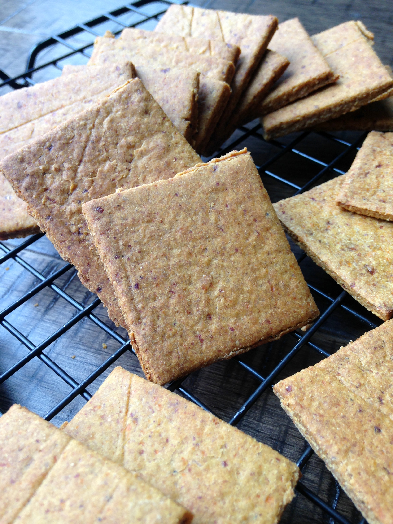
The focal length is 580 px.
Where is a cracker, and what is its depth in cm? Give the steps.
Position in the image: (199, 267)
Edge pixels: (147, 187), (252, 344)
Apparent size = sqrt((252 - 147)^2 + (344 - 187)^2) = 189 px
Actual size: about 5.3 cm
Depth = focal length * actual size / apparent size = 580 * 5.3 / 189 = 16.3 cm
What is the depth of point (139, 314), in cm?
15.9
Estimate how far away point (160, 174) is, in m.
0.179
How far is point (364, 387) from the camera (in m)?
0.149
